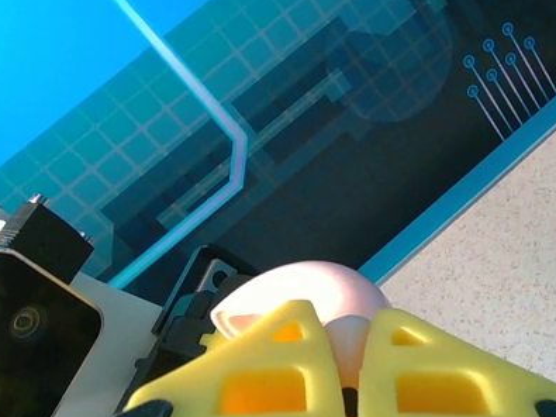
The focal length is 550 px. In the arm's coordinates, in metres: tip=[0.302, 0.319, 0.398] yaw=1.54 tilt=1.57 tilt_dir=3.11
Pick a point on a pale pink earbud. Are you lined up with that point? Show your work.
Pale pink earbud: at (352, 354)
Spot straight below the gripper: (352, 340)
Error right in the image ≈ 0.006 m
Error up in the image ≈ -0.015 m
Image right, in the arm's axes = (cos(yaw), sin(yaw)) = (cos(1.54), sin(1.54)) = (0.031, 1.000)
Image up, in the arm's axes = (-sin(yaw), cos(yaw)) = (-1.000, 0.031)
Move = error right · image right + error up · image up = 0.006 · (0.031, 1.000) + (-0.015) · (-1.000, 0.031) = (0.015, 0.006) m
Goal = tip + move = (0.302, 0.319) + (0.015, 0.006) = (0.317, 0.325) m
Length of the move = √(0.015² + 0.006²) = 0.016 m
Lined up (within 0.02 m)? 0.016 < 0.02, so yes
